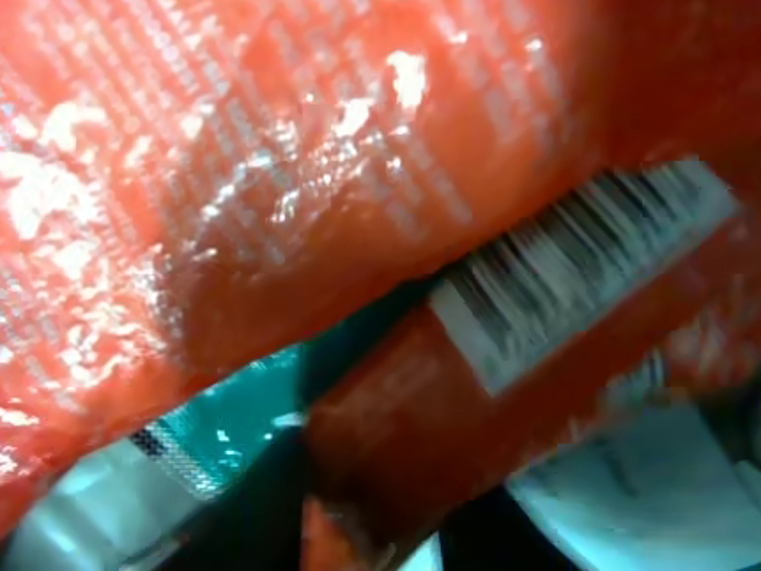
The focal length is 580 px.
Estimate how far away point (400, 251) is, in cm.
5.4
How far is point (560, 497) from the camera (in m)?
0.086
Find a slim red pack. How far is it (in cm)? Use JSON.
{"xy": [629, 303], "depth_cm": 5.9}
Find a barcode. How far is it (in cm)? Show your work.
Pixel: (542, 281)
Endpoints: (456, 345), (701, 165)
Size in the image = sqrt((701 - 456)**2 + (345 - 165)**2) = 304 px
Actual size ~ 3.1 cm
Distance from the camera = focal length * actual size / size in the image = 580 * 3.1 / 304 = 5.9 cm
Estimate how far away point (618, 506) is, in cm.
8.5
